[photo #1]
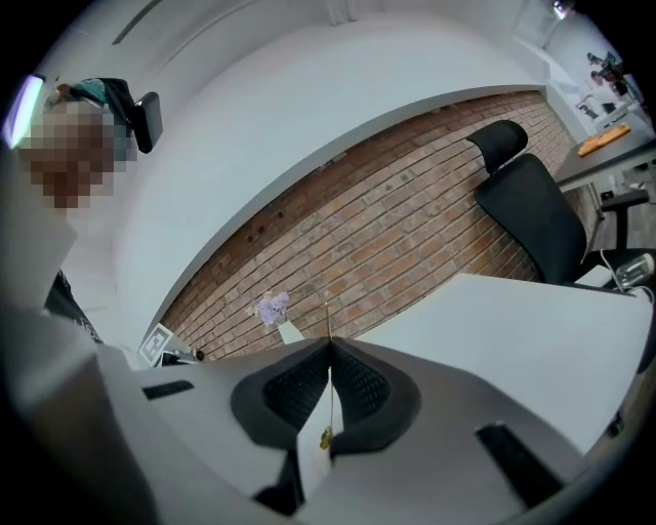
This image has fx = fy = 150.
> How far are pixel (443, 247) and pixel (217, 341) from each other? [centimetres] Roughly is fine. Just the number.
132
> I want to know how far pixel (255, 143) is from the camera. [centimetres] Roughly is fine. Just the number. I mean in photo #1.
56
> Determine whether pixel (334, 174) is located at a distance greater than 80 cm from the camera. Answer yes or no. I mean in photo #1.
No.
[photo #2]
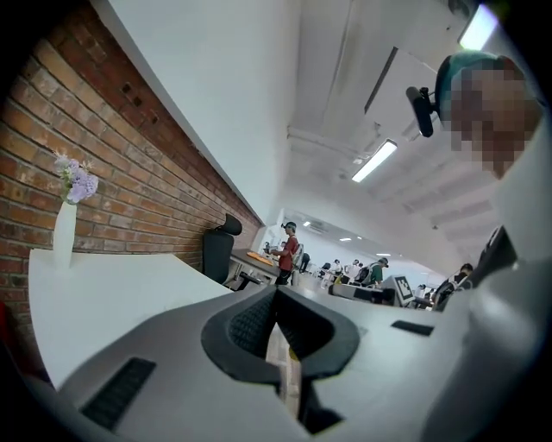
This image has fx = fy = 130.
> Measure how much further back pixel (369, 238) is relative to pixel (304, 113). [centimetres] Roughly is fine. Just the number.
161
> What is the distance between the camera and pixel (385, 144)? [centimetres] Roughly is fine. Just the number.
141
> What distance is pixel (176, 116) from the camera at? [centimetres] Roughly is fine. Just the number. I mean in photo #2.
40
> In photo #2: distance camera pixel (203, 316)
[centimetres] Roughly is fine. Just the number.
6
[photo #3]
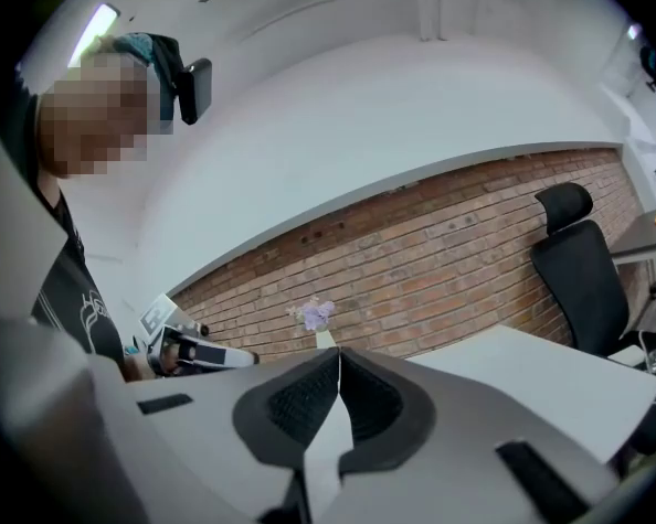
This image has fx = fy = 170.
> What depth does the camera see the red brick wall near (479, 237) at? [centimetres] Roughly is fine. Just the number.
55
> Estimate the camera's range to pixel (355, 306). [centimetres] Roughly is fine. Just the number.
70
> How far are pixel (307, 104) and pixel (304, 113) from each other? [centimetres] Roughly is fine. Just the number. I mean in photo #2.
18
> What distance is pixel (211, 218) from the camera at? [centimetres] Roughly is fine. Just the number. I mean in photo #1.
60
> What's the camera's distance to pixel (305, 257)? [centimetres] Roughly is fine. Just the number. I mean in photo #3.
82
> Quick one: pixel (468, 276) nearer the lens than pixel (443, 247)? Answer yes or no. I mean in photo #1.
Yes.
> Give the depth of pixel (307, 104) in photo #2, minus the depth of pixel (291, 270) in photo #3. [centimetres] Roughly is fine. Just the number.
81
